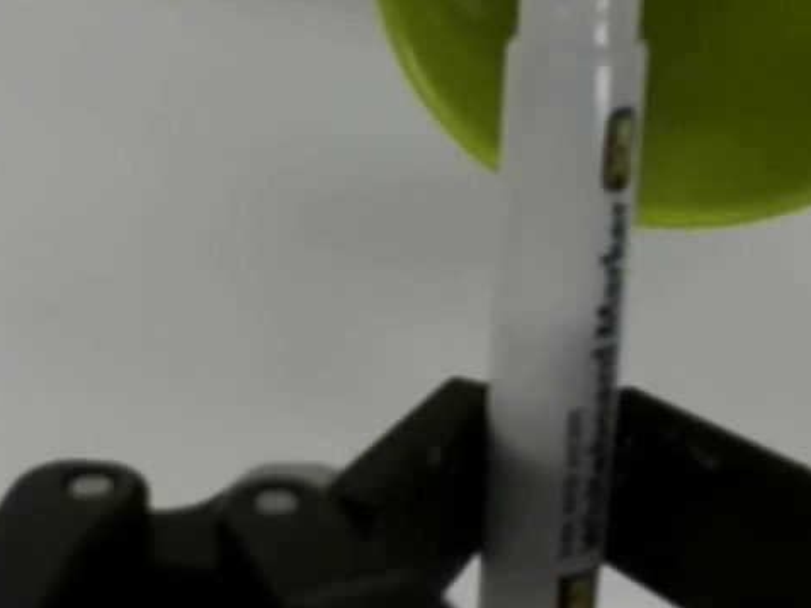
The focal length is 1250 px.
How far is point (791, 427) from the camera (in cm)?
32.0
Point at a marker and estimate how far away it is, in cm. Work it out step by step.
Pixel: (560, 345)
Opposite edges: (491, 337), (621, 344)
Size in the image = sqrt((621 - 491)**2 + (344 - 337)**2) = 130 px
True size ~ 1.5 cm
Distance = focal length * true size / size in the image = 1250 * 1.5 / 130 = 14.4 cm
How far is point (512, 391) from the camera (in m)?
0.145
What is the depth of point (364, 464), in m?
0.135
